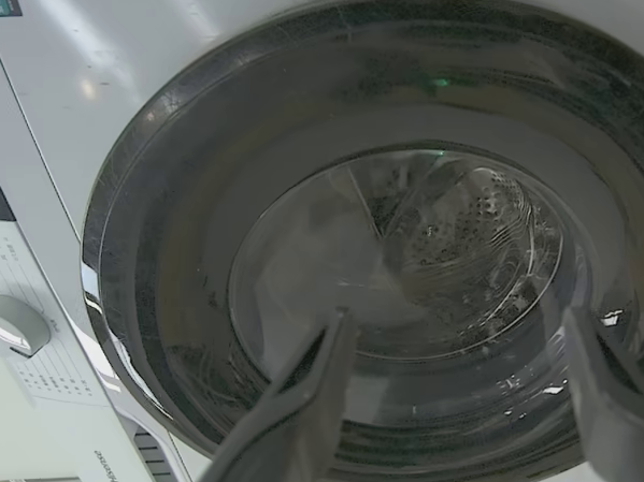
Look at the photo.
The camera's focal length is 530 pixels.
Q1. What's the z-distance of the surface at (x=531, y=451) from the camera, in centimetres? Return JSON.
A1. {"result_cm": 49}

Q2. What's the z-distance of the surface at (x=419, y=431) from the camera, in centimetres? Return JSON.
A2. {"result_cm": 53}

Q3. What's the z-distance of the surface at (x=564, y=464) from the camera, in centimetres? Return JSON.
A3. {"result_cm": 48}

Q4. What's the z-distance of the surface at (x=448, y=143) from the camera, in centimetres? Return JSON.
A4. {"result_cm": 34}

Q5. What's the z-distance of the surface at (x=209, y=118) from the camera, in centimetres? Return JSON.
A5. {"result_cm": 33}

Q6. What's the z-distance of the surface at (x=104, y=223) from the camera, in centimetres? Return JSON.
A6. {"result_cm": 37}

